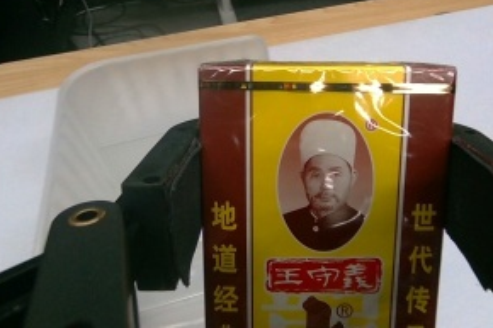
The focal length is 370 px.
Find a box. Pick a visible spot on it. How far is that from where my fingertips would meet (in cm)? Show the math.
Where the fingertips would meet: at (315, 148), depth ≈ 11.4 cm
Box: at (327, 133), depth ≈ 8.3 cm
Ahead = object depth − fingertip depth = 8.3 − 11.4 = -3.1 cm
Right of the fingertips ≈ 0.0 cm
Down from the fingertips ≈ -0.5 cm
Distance = √(ahead² + right² + down²) = √((-3.1)² + 0.0² + (-0.5)²) = 3.1 cm
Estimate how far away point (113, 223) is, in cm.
6.4
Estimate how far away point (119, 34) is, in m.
1.480
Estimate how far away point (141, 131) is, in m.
0.261
